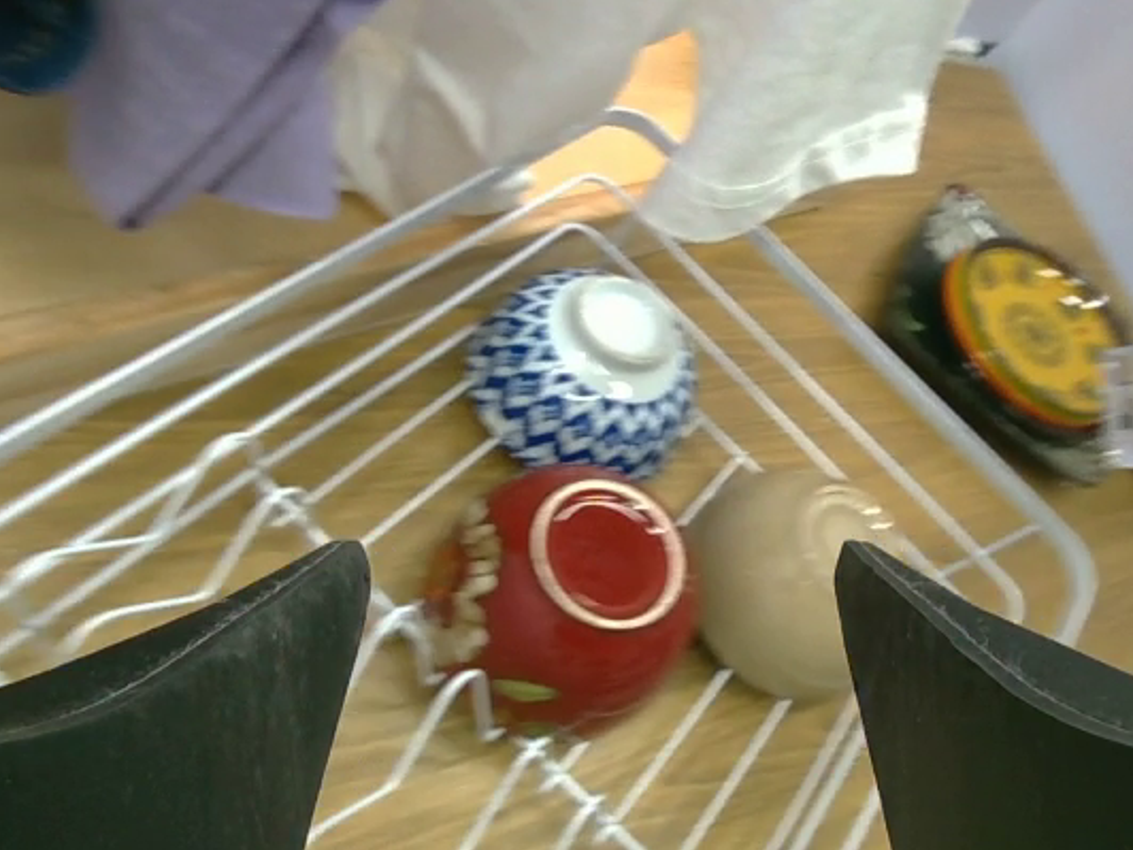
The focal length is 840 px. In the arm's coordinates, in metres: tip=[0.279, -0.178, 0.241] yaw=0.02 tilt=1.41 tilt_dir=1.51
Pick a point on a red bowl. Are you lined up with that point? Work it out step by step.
Red bowl: pixel (561, 582)
Where the gripper would land if it went straight down: (385, 766)
Error right in the image ≈ 0.038 m
Error up in the image ≈ 0.050 m
Image right, in the arm's axes = (cos(yaw), sin(yaw)) = (cos(0.02), sin(0.02)) = (1.000, 0.020)
Image up, in the arm's axes = (-sin(yaw), cos(yaw)) = (-0.020, 1.000)
Move = error right × image right + error up × image up = 0.038 × (1.000, 0.020) + 0.050 × (-0.020, 1.000) = (0.037, 0.051) m
New position = tip + move = (0.279, -0.178) + (0.037, 0.051) = (0.316, -0.127) m
Length of the move = √(0.037² + 0.051²) = 0.063 m
Lined up (within 0.02 m)? 0.063 ≥ 0.02, so no
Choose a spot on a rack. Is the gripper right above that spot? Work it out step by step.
Rack: pixel (712, 831)
Where the gripper would land if it went straight down: (385, 766)
Error right in the image ≈ 0.145 m
Error up in the image ≈ -0.019 m
Image right, in the arm's axes = (cos(yaw), sin(yaw)) = (cos(0.02), sin(0.02)) = (1.000, 0.020)
Image up, in the arm's axes = (-sin(yaw), cos(yaw)) = (-0.020, 1.000)
Move = error right × image right + error up × image up = 0.145 × (1.000, 0.020) + (-0.019) × (-0.020, 1.000) = (0.145, -0.016) m
New position = tip + move = (0.279, -0.178) + (0.145, -0.016) = (0.424, -0.194) m
Length of the move = √(0.145² + (-0.016)²) = 0.146 m
Lined up (within 0.02 m)? 0.146 ≥ 0.02, so no
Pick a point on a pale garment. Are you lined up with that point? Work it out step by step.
Pale garment: pixel (510, 39)
Where the gripper would land if it went straight down: (385, 766)
Error right in the image ≈ -0.017 m (measured parallel to the ground, though from here the point appears right of the landing spot)
Error up in the image ≈ 0.221 m
Image right, in the arm's axes = (cos(yaw), sin(yaw)) = (cos(0.02), sin(0.02)) = (1.000, 0.020)
Image up, in the arm's axes = (-sin(yaw), cos(yaw)) = (-0.020, 1.000)
Move = error right × image right + error up × image up = -0.017 × (1.000, 0.020) + 0.221 × (-0.020, 1.000) = (-0.021, 0.221) m
New position = tip + move = (0.279, -0.178) + (-0.021, 0.221) = (0.258, 0.043) m
Length of the move = √((-0.021)² + 0.221²) = 0.222 m
Lined up (within 0.02 m)? 0.222 ≥ 0.02, so no
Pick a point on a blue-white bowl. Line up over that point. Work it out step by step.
Blue-white bowl: pixel (580, 369)
Where the gripper would land if it went straight down: (385, 766)
Error right in the image ≈ 0.049 m
Error up in the image ≈ 0.157 m
Image right, in the arm's axes = (cos(yaw), sin(yaw)) = (cos(0.02), sin(0.02)) = (1.000, 0.020)
Image up, in the arm's axes = (-sin(yaw), cos(yaw)) = (-0.020, 1.000)
Move = error right × image right + error up × image up = 0.049 × (1.000, 0.020) + 0.157 × (-0.020, 1.000) = (0.046, 0.158) m
New position = tip + move = (0.279, -0.178) + (0.046, 0.158) = (0.325, -0.020) m
Length of the move = √(0.046² + 0.158²) = 0.165 m
Lined up before the move (within 0.02 m)? 0.165 ≥ 0.02, so no
